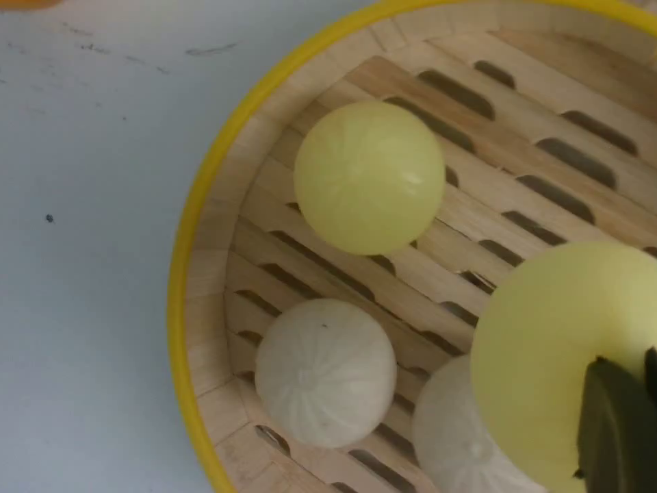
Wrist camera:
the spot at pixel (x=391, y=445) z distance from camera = 0.25 metres
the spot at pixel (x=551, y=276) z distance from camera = 0.13 metres
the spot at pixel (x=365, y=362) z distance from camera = 0.23 metres
